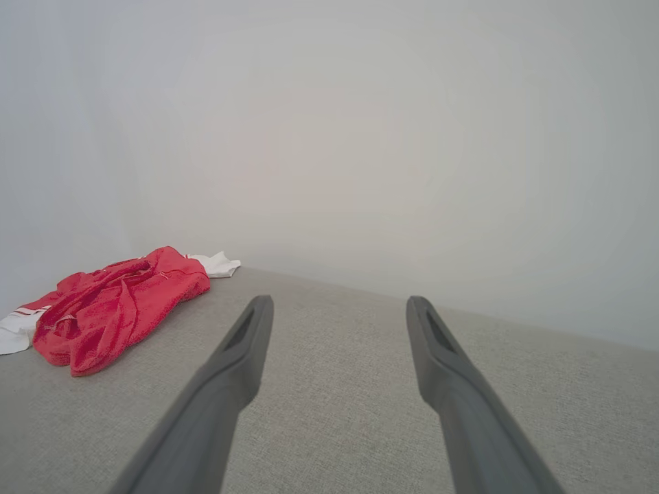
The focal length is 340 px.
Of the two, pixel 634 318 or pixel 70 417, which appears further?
pixel 634 318

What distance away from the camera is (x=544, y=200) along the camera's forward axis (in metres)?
0.506

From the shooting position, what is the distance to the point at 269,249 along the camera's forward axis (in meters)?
0.784

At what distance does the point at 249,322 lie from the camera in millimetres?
93

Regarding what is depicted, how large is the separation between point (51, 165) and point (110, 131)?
17.6 centimetres

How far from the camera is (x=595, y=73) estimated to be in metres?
0.434

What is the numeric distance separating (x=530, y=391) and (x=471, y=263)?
324mm

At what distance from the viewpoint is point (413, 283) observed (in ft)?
2.124

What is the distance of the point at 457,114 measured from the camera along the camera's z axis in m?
0.523

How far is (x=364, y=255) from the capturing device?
2.212 feet

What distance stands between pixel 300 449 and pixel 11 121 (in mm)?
1035

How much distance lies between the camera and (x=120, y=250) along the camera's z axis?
1078 mm

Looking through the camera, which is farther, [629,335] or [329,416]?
[629,335]

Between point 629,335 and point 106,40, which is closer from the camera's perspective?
point 629,335

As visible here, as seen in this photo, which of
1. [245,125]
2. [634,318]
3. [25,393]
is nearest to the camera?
[25,393]

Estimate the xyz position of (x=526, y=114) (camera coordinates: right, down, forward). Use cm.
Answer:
(27.9, -18.8, 48.4)

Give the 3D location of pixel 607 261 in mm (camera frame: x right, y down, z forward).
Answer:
(418, 20, 491)

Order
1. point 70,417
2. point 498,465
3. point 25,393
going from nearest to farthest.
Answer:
point 498,465
point 70,417
point 25,393

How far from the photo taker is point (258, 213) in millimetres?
763

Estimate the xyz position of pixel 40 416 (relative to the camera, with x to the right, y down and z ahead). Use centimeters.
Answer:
(-27.3, 15.9, 30.3)

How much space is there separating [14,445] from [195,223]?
0.647 m

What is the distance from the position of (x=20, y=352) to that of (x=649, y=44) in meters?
0.857
